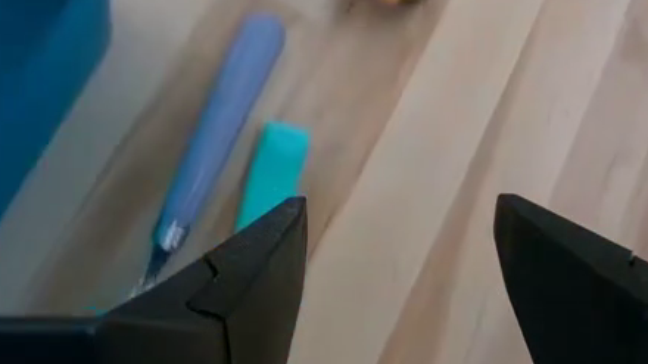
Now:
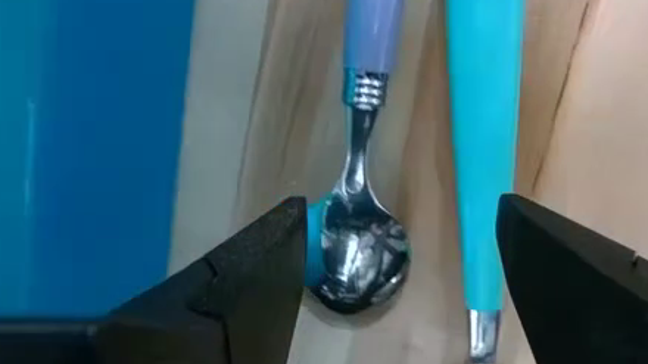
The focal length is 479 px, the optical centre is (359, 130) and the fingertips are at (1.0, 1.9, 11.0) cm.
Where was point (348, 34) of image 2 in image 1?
[172, 191]
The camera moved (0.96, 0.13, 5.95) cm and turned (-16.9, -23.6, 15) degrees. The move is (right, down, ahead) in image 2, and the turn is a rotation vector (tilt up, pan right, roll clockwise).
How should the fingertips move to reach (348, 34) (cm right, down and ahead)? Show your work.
Match in image 1: (172, 191)
Lens distortion: small
With the camera's turn undone = (172, 191) rotated by (16.9, 23.6, -15) degrees = (380, 67)
Shift in y = 67 − 34 = 33 px
Pixels from centre = 67 − 130 = -63 px
Depth = (focal length × move down − pixels from centre × move ahead) ÷ shift = (479 × 0.13 − (-63) × 5.95) ÷ 33 = (62.27 − (-374.85)) ÷ 33 = 437.12 ÷ 33 = 13.2 cm
Right of the camera = (x − centre x) × depth ÷ focal length = (348 − 359) × 13.2 ÷ 479 = -0.3 cm
Down from the camera = (y − centre y) × depth ÷ focal length = (34 − 130) × 13.2 ÷ 479 = -2.6 cm
From the fingertips = (right, down, depth) − fingertips = (-0.3, -2.6, 13.2) − (1.0, 1.9, 11.0) = (-1.3, -4.5, 2.2) cm
Between the fingers? no
